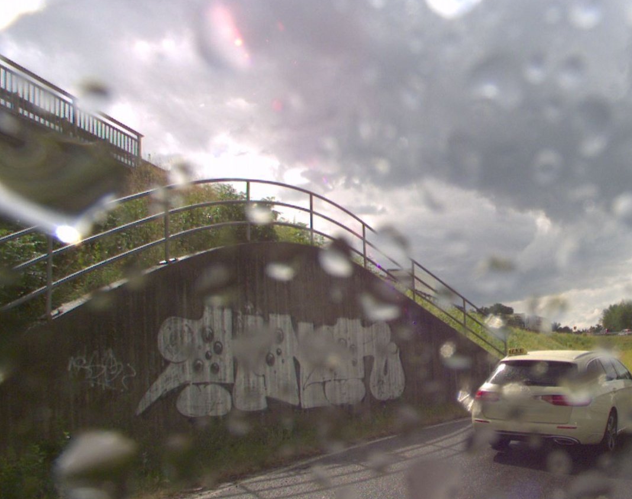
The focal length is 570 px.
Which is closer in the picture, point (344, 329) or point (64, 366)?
point (64, 366)

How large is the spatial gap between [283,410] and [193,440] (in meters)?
3.15

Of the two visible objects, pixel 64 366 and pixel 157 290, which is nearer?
pixel 64 366

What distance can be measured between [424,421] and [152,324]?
5315 mm

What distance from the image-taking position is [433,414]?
1195 cm

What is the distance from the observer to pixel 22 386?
7.32 m

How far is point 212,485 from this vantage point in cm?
637

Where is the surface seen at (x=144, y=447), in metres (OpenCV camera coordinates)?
(-2.16, 2.54, 7.65)

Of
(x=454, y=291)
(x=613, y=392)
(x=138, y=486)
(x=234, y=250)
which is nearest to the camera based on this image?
(x=138, y=486)

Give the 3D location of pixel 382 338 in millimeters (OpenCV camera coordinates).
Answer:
(1644, 2097, 13659)

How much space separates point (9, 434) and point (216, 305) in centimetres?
387

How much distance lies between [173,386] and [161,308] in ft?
3.94

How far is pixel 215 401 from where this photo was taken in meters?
8.77

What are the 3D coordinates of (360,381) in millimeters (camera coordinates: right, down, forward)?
(1048, 2938, 12863)

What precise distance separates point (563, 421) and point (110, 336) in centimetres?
622

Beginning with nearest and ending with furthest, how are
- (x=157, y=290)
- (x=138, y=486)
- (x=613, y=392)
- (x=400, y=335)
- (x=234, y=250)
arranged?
(x=138, y=486) < (x=613, y=392) < (x=157, y=290) < (x=234, y=250) < (x=400, y=335)

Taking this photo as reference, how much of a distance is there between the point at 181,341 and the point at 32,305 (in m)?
2.03

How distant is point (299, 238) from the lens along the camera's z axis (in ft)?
43.1

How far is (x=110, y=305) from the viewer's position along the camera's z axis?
8635 millimetres

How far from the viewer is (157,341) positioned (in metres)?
9.16

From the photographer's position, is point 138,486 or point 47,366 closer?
point 138,486

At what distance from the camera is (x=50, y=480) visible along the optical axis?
6291 millimetres

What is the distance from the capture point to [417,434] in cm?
947
